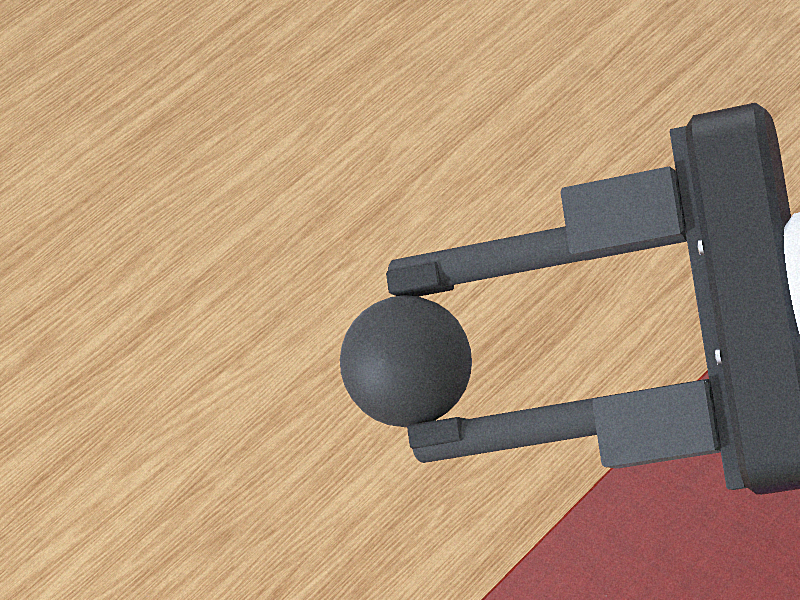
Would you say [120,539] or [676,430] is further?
[120,539]

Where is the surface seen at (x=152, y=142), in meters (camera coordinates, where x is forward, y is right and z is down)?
(2.185, -0.258, -0.164)

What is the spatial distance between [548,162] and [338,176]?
0.704ft

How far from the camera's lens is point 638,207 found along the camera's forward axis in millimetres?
652

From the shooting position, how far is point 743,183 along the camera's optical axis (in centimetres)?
63.5

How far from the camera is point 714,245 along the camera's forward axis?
0.636 m

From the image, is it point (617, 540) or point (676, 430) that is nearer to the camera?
point (676, 430)

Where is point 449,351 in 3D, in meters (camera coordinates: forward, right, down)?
(0.665, 0.016, 0.016)

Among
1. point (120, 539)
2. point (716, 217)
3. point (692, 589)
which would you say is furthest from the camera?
point (120, 539)

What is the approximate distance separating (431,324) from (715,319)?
9.0 centimetres

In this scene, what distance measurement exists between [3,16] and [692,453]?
181.1 centimetres

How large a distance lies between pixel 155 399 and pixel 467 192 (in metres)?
0.394

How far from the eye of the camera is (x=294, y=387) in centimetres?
195.2

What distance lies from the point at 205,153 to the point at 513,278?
1.194ft

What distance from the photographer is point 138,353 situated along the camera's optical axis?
6.523ft

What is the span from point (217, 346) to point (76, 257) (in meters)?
0.191

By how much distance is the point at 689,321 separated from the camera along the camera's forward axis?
198.8 cm

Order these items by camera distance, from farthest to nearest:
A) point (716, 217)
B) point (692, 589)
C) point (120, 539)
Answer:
point (120, 539)
point (692, 589)
point (716, 217)

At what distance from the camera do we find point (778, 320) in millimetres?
628

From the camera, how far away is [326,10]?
231.8 cm

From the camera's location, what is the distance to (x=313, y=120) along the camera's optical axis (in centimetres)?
219.8

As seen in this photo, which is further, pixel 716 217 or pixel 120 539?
pixel 120 539

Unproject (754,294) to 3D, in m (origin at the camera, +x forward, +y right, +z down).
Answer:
(0.631, 0.106, -0.002)
